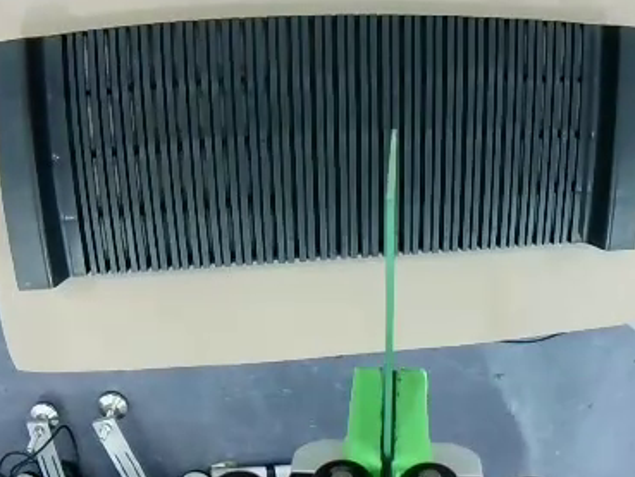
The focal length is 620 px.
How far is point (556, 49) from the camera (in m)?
0.440
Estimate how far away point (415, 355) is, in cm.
154.0
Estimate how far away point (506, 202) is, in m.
0.471
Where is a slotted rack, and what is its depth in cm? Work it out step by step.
Location: (207, 145)
Endpoints: (317, 15), (333, 259)
Apparent size = sqrt((333 - 317)^2 + (259 - 15)^2) = 245 px
Actual size ≈ 17.8 cm
Depth = focal length * actual size / apparent size = 620 * 17.8 / 245 = 45.0 cm
